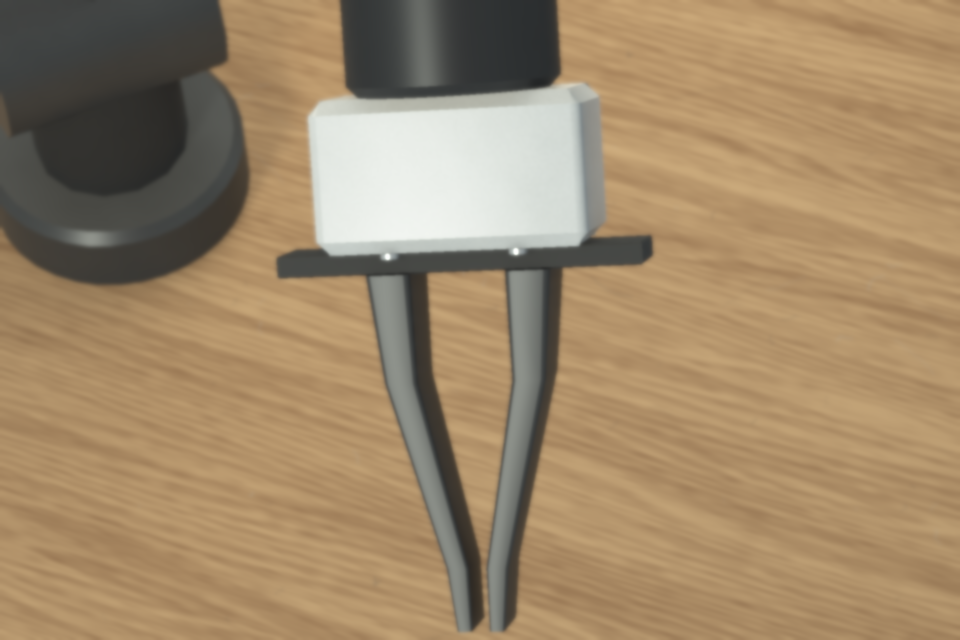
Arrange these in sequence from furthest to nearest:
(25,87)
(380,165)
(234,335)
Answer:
(234,335) → (25,87) → (380,165)

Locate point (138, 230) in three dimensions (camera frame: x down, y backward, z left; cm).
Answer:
(-3.6, -114.3, 13.9)

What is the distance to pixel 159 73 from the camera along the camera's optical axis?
1094 millimetres

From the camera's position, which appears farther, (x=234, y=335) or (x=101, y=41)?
(x=234, y=335)

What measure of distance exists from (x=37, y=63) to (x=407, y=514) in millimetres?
225

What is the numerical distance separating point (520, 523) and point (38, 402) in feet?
1.435

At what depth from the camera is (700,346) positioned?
44.94 inches

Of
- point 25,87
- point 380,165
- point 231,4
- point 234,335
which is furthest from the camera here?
point 231,4

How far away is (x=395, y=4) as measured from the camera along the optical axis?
2.313 feet

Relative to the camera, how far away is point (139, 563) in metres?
1.089

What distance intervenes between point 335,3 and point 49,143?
0.178 m

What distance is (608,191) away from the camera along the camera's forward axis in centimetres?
119.0

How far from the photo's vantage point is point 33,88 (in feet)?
3.512

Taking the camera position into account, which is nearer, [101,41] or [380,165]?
[380,165]

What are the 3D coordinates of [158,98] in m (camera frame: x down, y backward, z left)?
(-0.089, -1.125, 0.129)

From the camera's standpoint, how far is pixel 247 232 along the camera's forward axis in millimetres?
1184

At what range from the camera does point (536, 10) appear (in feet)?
2.339

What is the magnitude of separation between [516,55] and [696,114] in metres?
0.513

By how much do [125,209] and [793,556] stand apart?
0.306 meters

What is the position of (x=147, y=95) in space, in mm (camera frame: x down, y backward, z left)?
(-89, -1117, 132)

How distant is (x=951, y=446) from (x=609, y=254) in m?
0.423

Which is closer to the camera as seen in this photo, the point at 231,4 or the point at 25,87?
the point at 25,87

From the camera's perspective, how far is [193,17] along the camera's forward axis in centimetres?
108.0
